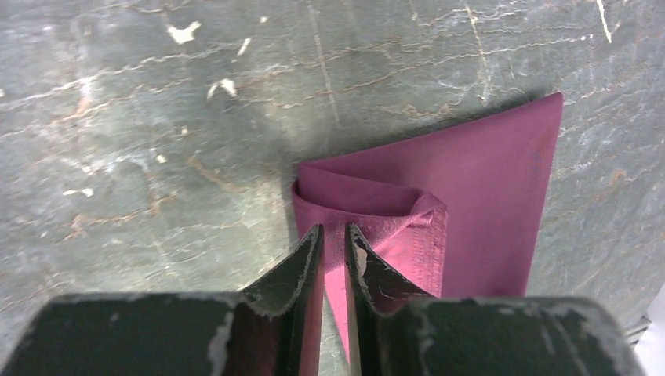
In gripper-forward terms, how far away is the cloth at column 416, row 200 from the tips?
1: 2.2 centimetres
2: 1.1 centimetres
1
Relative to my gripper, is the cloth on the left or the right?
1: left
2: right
2
